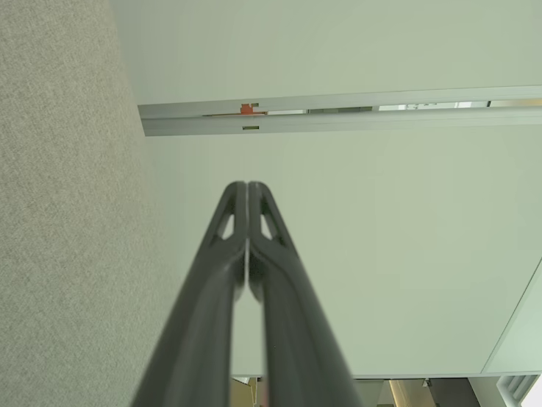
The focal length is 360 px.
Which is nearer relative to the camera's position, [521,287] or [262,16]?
[262,16]

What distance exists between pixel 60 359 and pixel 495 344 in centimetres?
124.5

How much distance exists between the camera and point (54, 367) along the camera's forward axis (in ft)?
0.76

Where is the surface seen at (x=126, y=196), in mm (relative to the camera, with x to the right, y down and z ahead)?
(-146, -7, 350)

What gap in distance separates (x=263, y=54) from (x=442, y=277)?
728mm

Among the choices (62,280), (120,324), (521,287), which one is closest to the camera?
(62,280)

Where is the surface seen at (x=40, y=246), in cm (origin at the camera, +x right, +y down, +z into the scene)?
(-14.6, 2.8, 21.4)

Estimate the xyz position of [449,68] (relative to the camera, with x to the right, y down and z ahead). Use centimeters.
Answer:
(32.4, -24.5, 65.4)

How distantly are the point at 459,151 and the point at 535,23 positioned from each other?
255 millimetres

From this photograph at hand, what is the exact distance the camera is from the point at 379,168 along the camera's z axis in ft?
2.56

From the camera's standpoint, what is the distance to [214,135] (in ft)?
2.46

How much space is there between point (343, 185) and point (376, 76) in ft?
0.80

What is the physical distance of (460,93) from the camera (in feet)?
2.21

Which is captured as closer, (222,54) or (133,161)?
(133,161)

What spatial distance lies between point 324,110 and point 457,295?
653mm

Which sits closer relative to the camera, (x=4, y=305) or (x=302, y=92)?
(x=4, y=305)

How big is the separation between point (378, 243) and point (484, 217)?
237 mm

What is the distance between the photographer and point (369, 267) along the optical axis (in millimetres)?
958

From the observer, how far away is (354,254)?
932 mm

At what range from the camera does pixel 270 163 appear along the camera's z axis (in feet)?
2.58

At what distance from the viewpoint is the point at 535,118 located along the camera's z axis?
2.298ft

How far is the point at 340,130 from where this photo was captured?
727mm

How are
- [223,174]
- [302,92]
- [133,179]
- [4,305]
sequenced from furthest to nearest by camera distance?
[223,174]
[302,92]
[133,179]
[4,305]
